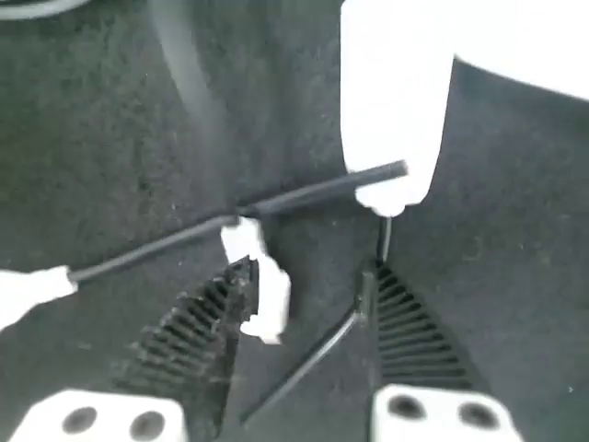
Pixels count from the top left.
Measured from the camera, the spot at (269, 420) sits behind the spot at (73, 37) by 2.7 in.
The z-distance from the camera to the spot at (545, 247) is 5.7 in.
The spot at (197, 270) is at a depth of 6.0 in.
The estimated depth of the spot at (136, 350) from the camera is 3.6 in.
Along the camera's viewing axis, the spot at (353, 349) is 6.6 in out.
